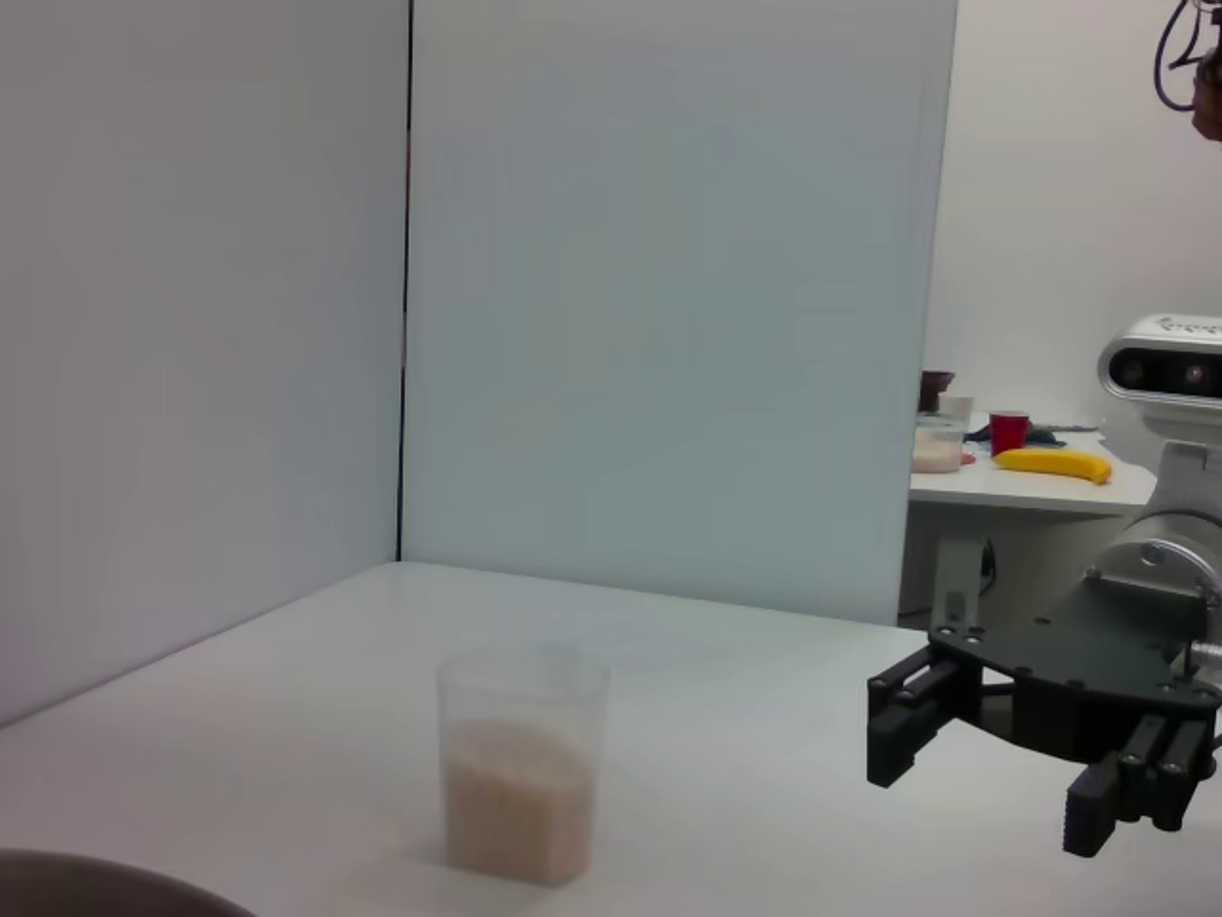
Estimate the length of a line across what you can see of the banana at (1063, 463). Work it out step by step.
Physical span: about 17.0 cm
Endpoints: (1000, 453), (1109, 471)
Span in pixels = sqrt((1109 - 1000)^2 + (471 - 453)^2) = 110 px
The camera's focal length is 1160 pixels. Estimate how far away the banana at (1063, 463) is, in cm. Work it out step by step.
Distance = focal length * physical span / span in pixels = 1160 * 17.0 / 110 = 179.3 cm
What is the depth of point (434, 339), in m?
0.942
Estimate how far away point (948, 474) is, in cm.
183.4
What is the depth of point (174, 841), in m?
0.483
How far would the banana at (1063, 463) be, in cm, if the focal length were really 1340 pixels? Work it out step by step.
Distance = focal length * physical span / span in pixels = 1340 * 17.0 / 110 = 207.1 cm
